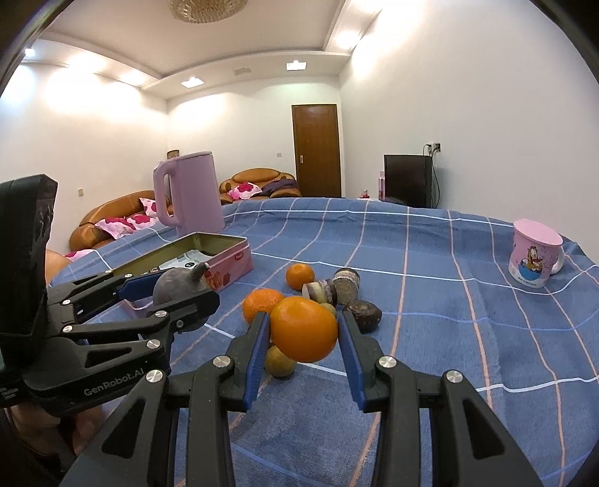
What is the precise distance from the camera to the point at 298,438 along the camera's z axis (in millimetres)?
115

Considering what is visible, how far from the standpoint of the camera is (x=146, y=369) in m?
0.077

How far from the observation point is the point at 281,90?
11.943ft

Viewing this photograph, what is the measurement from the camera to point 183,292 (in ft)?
0.458

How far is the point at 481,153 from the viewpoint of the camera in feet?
3.042

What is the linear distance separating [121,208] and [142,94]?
2395 mm

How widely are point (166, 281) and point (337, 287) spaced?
0.560 feet

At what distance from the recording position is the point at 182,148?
3876 mm

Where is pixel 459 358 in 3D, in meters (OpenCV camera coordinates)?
(0.139, 0.089, 0.153)

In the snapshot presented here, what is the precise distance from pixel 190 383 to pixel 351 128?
4.205 metres

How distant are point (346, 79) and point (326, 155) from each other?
1.628 meters

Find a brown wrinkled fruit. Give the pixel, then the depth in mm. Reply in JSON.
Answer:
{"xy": [362, 314], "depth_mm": 202}

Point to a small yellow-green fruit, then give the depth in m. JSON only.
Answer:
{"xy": [279, 361], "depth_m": 0.161}

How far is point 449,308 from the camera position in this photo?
21.7 centimetres

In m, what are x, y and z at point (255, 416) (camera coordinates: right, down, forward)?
(-0.033, 0.112, 0.132)

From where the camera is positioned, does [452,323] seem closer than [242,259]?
Yes

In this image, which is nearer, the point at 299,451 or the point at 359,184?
the point at 299,451

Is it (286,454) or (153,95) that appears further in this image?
(153,95)

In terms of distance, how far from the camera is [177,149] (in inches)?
152.30
